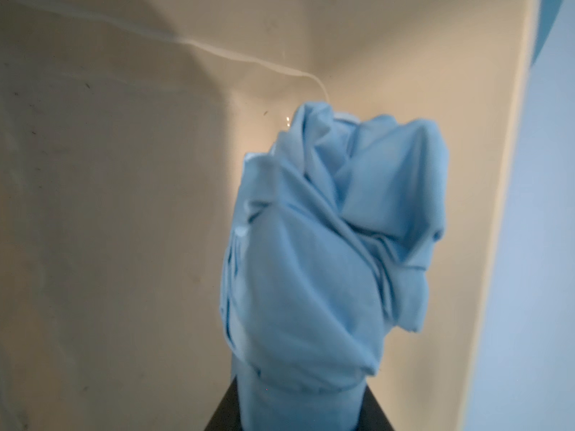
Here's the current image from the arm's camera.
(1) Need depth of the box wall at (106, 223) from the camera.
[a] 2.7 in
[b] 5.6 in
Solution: [b] 5.6 in
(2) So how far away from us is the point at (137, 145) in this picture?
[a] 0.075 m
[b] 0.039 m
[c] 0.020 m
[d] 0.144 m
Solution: [d] 0.144 m
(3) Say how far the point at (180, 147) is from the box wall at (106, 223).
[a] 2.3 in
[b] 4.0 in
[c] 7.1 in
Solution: [a] 2.3 in
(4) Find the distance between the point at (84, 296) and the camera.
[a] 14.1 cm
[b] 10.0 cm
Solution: [a] 14.1 cm
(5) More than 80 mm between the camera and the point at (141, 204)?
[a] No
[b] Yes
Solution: [b] Yes
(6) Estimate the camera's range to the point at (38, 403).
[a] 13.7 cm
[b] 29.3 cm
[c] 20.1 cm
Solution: [a] 13.7 cm
